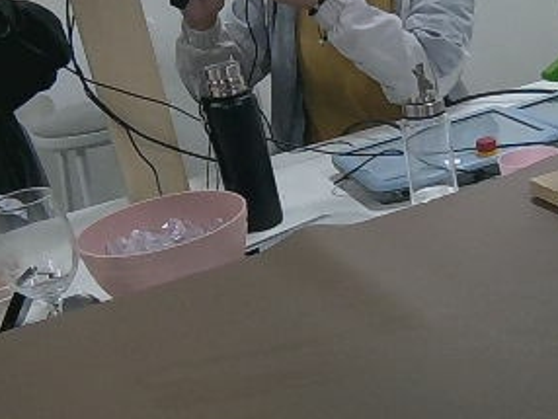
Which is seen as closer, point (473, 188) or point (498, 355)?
point (498, 355)

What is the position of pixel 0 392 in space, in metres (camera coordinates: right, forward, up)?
(-0.212, 0.717, -0.141)

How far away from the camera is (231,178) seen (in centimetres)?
122.2

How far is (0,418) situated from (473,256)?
394 mm

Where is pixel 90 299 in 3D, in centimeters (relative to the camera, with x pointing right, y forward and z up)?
(-20.0, 99.4, -9.6)

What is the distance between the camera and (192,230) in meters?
1.10

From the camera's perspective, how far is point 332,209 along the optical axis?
1269 millimetres

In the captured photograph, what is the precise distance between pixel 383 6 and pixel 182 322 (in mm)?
1058

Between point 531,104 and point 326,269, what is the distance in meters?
0.78

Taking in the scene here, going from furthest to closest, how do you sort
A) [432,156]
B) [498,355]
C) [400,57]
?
[400,57]
[432,156]
[498,355]

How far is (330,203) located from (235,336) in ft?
1.92

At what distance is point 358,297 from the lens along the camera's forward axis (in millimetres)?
737

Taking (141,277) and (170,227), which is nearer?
(141,277)

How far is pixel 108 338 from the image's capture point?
767 millimetres

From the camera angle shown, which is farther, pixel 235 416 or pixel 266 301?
pixel 266 301

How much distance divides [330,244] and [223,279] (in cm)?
10.4

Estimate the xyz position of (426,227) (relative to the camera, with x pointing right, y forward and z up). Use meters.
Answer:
(0.140, 0.853, -0.017)

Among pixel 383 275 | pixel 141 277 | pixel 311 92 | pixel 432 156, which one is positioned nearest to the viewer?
pixel 383 275

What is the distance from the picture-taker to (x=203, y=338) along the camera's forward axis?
72.9 centimetres

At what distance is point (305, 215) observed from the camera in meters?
1.27

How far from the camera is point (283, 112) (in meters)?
1.84

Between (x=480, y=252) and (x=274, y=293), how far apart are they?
0.598 ft

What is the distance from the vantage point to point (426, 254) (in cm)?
79.4
